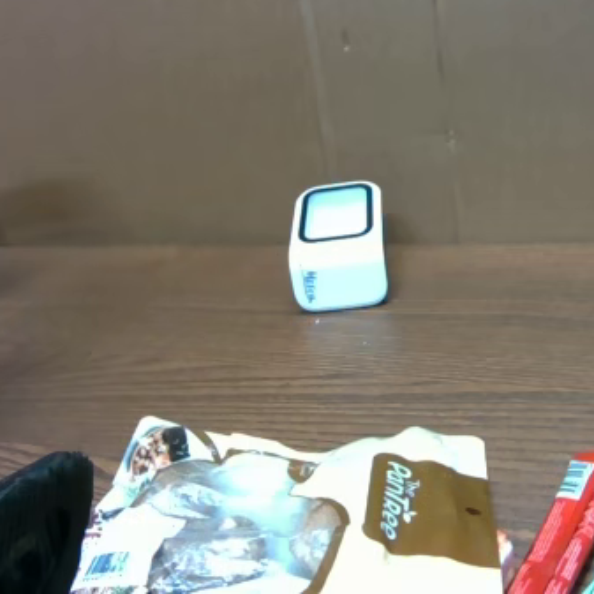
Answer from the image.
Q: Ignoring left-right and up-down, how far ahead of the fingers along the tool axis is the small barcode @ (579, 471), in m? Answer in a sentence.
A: The approach depth from the fingertips to the small barcode @ (579, 471) is about 0.170 metres.
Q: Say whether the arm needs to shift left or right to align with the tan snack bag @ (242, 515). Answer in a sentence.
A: To grasp the tan snack bag, the jaws have to slide left.
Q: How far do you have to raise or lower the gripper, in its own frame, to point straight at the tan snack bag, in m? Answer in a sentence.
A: Seen from the wrist camera, the tan snack bag sits off the gripper axis vertically, at 0.175 metres down.
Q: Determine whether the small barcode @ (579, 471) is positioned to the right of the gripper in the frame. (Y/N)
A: Y
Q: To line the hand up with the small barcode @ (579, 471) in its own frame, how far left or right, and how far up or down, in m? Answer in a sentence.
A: The in-plane displacement from the gripper axis to the small barcode @ (579, 471) amounts to 0.115 metres right and 0.159 metres down.
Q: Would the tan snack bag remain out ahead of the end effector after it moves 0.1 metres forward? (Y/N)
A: Y
